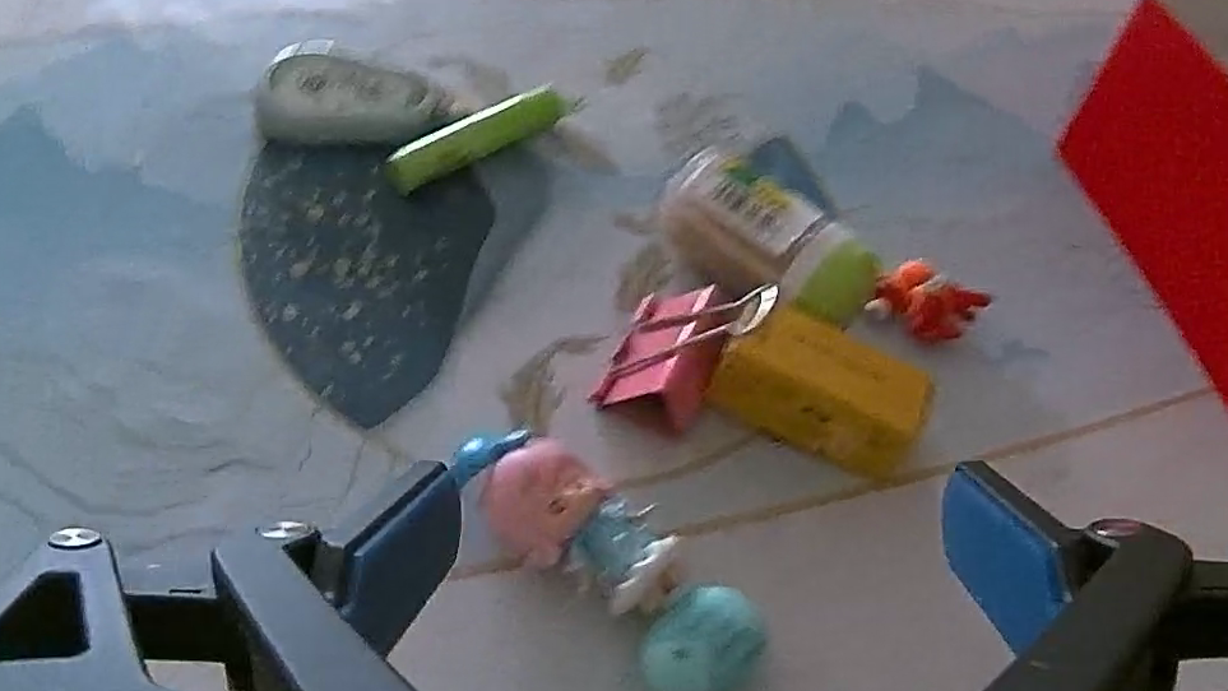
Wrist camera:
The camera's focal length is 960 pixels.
To bring the green tube at pixel column 475, row 140 to the green-capped jar at pixel column 765, row 230, is the motion to the right or to the left in the image?
A) left
B) right
B

From the orange toy at pixel column 925, row 296 to the green tube at pixel column 475, row 140: what is the 3D move in camera-relative left/right, up/down and forward/back?
A) 175 millimetres left; 61 millimetres down; 4 millimetres forward
B) 175 millimetres right; 61 millimetres down; 4 millimetres forward
C) 175 millimetres right; 61 millimetres up; 4 millimetres forward
D) 175 millimetres left; 61 millimetres up; 4 millimetres forward
D

In relation to the yellow box at pixel column 823, row 395, is the grey oval case at pixel column 344, row 96 right or left in the image?
A) right
B) left
B

The pink binder clip at pixel column 663, row 357 stays put; if you carried the orange toy at pixel column 925, row 296 there, would you move it right or left across the image?
A) right
B) left
B

Quick one: the yellow box at pixel column 823, row 395 wider than 100 millimetres?
A) Yes
B) No
B

In the wrist camera image, which vertical direction is the green-capped jar at pixel column 765, row 230 from the grey oval case at pixel column 344, row 96? Pick down or up.
A) up
B) down
B

